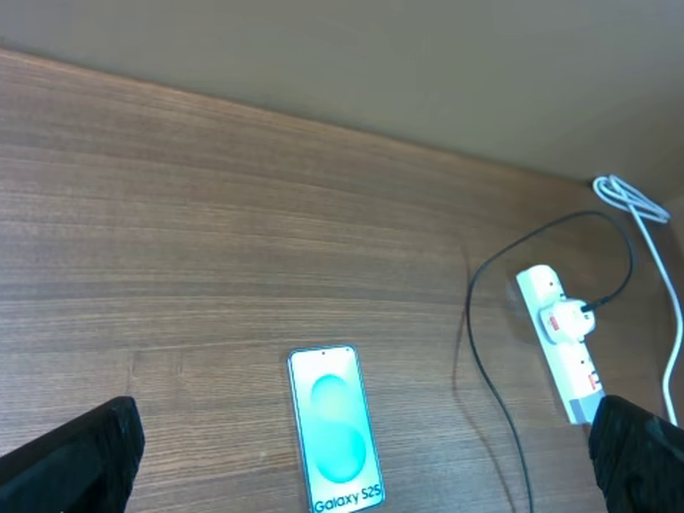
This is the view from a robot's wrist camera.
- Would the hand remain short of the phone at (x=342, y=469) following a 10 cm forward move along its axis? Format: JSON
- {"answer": true}
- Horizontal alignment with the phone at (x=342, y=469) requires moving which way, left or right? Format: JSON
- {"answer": "left"}
